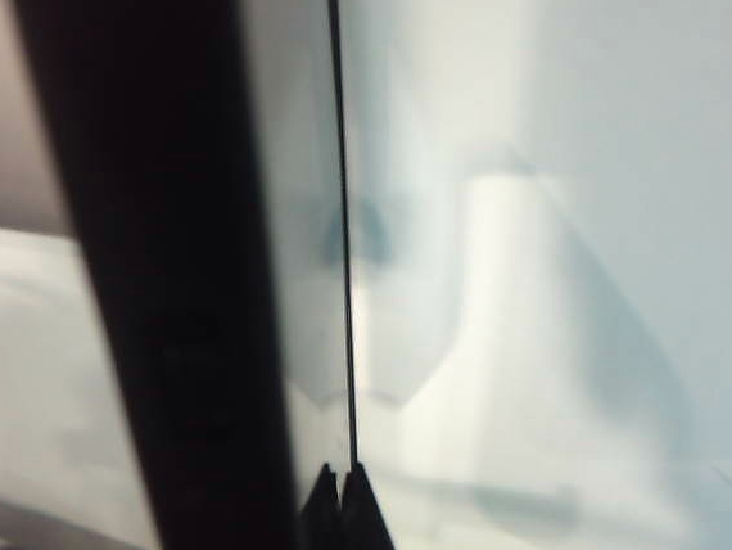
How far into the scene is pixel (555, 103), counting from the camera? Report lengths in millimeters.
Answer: 135 millimeters
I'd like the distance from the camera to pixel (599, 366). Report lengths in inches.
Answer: 6 inches
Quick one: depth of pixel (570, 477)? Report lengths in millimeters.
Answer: 175 millimeters
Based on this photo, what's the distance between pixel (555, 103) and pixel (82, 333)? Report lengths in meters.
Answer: 0.18 meters
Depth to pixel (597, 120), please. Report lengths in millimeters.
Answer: 134 millimeters
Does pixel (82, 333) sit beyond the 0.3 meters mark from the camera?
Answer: no
